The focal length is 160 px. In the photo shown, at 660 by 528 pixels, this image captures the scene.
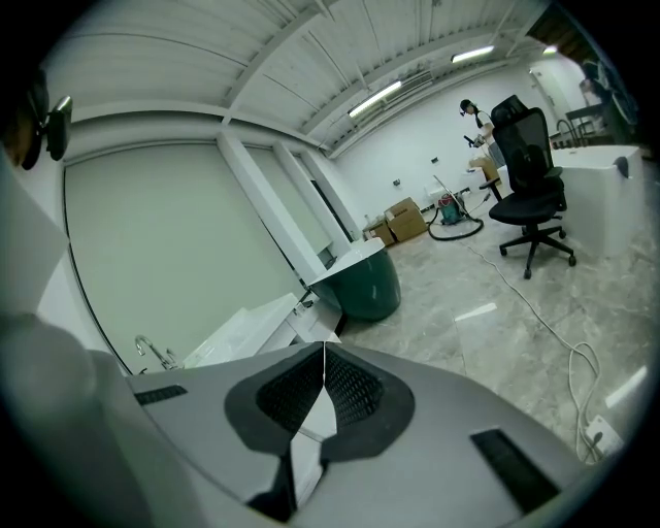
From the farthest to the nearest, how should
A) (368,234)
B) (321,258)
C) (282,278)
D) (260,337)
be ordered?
(368,234) > (321,258) > (282,278) > (260,337)

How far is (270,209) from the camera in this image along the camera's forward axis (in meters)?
1.456

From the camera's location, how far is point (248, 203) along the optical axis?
1.456 metres

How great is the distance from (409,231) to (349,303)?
2049 mm

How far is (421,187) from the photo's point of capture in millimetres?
3280

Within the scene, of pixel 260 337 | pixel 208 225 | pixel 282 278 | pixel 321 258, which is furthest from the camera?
pixel 321 258

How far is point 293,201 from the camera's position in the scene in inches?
80.55

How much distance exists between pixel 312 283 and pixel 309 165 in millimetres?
2738

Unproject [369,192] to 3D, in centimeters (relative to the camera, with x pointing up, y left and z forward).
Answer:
(193.9, -110.2, 376.7)

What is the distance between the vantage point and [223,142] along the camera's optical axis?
4.179 feet

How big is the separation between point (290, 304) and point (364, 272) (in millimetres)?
607

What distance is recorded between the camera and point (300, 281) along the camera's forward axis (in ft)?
5.571

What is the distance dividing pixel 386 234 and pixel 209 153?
290.8cm

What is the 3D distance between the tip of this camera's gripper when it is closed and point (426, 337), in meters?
1.107

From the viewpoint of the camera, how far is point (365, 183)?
3.706 m

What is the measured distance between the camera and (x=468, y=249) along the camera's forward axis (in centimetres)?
129.9

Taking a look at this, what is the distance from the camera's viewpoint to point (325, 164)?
3.133m

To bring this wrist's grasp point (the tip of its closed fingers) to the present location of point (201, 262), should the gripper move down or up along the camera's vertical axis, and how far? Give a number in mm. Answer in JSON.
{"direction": "up", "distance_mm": 83}

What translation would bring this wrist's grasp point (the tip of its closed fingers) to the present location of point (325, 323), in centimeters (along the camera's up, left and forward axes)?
(-47.3, 1.2, 128.6)

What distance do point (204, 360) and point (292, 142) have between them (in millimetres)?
3246

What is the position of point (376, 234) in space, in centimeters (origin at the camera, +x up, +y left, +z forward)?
(60.5, -93.7, 284.3)

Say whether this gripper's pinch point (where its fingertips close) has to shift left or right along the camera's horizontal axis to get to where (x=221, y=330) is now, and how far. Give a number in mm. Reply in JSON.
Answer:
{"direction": "left", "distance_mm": 582}

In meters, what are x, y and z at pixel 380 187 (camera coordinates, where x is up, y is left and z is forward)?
(2.038, -1.348, 3.634)

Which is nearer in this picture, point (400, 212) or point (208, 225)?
point (208, 225)

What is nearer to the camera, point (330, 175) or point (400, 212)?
point (400, 212)

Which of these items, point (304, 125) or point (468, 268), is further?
point (304, 125)

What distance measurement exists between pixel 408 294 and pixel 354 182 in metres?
3.462
